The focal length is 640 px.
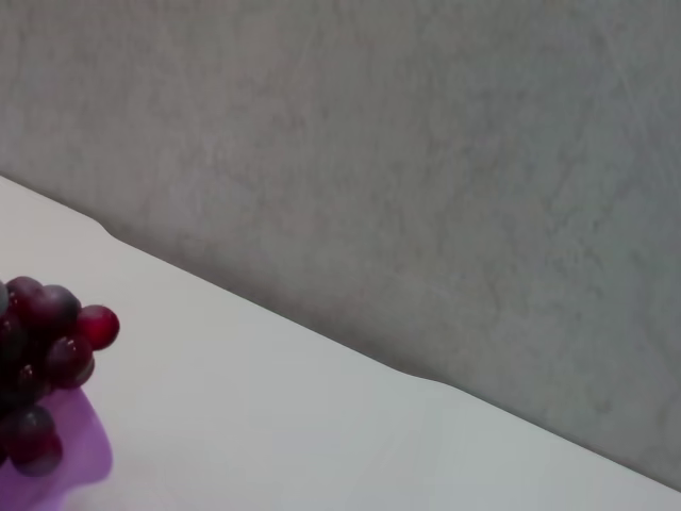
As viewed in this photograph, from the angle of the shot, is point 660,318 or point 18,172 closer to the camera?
point 660,318

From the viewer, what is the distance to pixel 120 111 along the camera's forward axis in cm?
65.9

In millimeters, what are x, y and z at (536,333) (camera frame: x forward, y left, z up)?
(550, -161, -65)

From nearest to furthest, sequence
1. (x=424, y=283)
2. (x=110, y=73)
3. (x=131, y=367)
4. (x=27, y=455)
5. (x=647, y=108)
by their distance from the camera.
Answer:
(x=27, y=455) < (x=131, y=367) < (x=647, y=108) < (x=424, y=283) < (x=110, y=73)

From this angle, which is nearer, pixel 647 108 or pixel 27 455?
pixel 27 455

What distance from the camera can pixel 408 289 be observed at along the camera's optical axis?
1.910 ft

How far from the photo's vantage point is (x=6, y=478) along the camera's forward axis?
0.229 meters

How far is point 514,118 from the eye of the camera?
20.82 inches

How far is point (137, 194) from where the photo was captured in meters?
0.668

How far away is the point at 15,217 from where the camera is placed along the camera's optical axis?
61.6 centimetres

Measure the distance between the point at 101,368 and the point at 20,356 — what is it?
0.191 m

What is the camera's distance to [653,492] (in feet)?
1.703

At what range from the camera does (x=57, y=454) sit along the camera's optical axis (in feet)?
0.769

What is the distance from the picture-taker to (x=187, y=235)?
0.655 meters

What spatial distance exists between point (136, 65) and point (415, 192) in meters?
0.310

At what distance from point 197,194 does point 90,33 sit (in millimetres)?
196

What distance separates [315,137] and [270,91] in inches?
2.42

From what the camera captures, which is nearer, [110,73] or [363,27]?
[363,27]

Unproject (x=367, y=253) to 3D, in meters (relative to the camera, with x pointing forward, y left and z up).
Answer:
(0.590, -0.018, 0.003)

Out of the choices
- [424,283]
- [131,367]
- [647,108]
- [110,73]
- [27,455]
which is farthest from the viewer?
[110,73]

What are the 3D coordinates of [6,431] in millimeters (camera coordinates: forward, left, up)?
(224, 117, -60)

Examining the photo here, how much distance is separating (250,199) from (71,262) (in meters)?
0.168

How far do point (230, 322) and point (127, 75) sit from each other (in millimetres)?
283
